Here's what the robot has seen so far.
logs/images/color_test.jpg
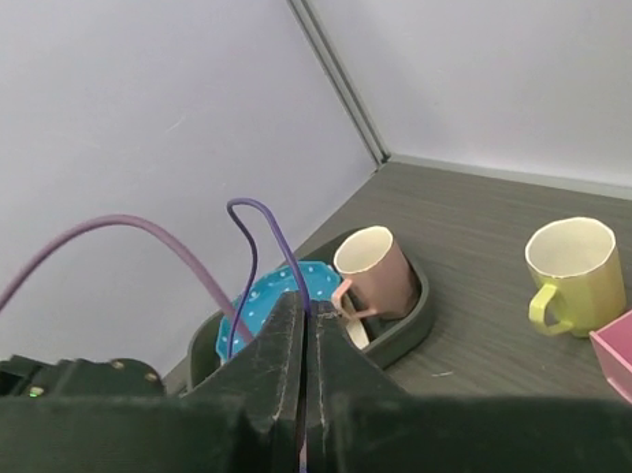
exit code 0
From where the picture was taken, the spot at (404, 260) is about 68.8 cm away.
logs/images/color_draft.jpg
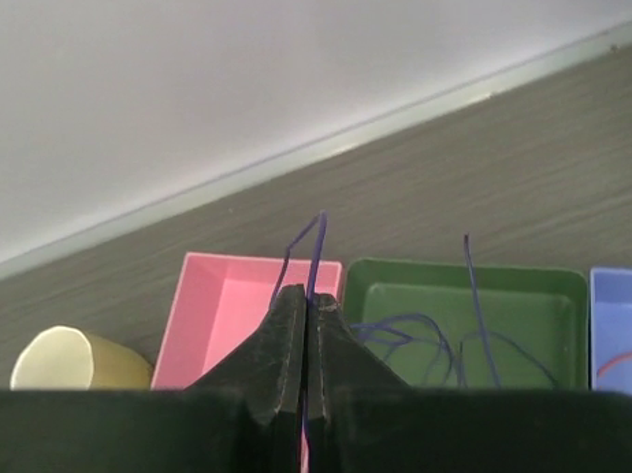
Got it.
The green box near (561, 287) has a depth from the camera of 41.3 cm.
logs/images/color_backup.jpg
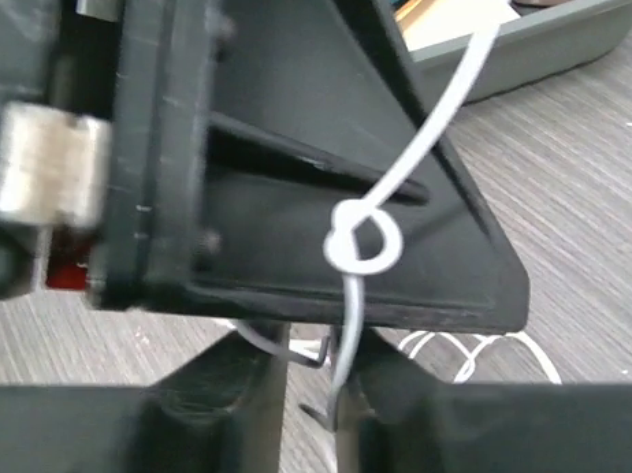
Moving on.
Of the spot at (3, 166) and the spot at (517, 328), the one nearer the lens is the spot at (3, 166).
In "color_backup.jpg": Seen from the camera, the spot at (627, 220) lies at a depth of 26.5 cm.
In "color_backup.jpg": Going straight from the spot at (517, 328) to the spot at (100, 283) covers 8.3 cm.
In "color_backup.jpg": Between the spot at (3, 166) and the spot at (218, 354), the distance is 5.9 cm.
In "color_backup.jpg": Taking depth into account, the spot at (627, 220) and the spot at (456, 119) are 10.9 cm apart.
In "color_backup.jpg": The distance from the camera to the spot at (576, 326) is 24.1 cm.
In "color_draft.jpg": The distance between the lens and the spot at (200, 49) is 45.9 cm.
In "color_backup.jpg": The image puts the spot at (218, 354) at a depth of 9.7 cm.
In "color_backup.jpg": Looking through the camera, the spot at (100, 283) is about 5.9 cm away.
